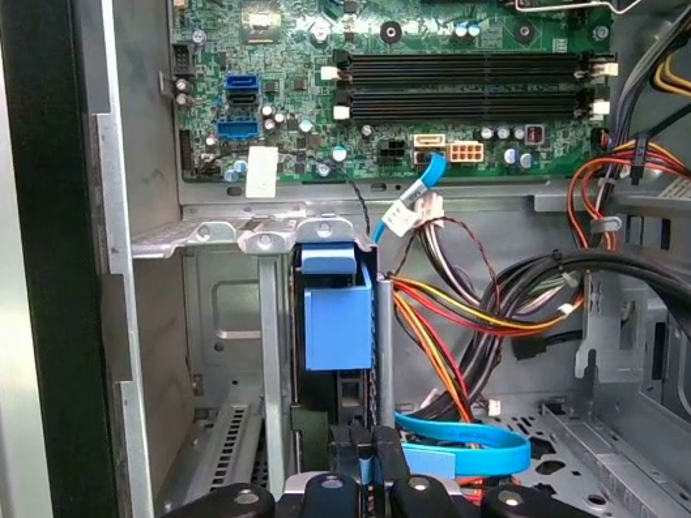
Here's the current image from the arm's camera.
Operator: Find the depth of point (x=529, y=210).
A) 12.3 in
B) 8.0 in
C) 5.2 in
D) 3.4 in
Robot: A
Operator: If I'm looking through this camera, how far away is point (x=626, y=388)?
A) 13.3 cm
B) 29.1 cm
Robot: B
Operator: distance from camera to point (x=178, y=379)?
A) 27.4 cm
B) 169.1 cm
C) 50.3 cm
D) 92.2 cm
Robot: A
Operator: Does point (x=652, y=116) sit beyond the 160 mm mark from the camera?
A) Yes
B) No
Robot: A
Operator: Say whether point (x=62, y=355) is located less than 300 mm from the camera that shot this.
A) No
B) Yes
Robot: B
